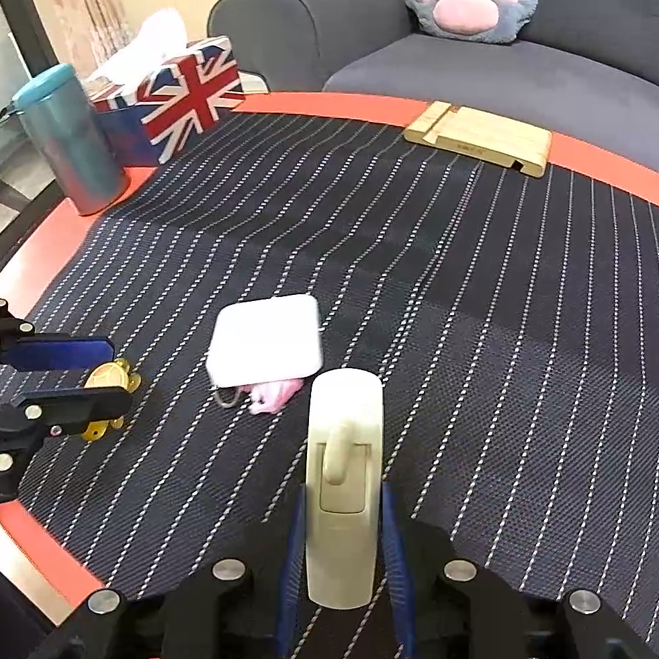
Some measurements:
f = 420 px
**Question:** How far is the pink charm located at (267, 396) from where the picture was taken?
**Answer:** 20.0 cm

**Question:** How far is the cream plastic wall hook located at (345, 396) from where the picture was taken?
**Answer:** 12.3 cm

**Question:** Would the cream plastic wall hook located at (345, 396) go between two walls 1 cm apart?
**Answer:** no

